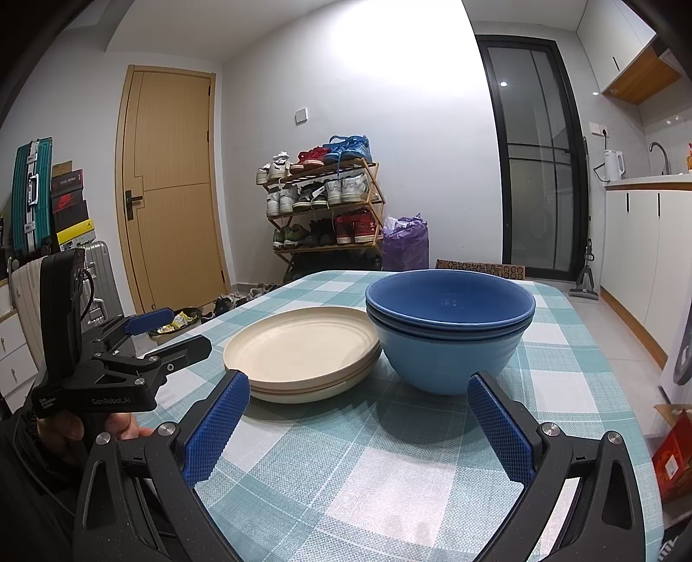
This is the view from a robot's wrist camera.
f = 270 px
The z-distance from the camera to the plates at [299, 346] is 33.5 cm.
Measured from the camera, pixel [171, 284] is 170.7 cm away.
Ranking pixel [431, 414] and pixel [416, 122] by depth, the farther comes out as pixel [416, 122].
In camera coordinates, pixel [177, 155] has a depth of 151.8 cm.
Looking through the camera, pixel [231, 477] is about 16.1 cm away.
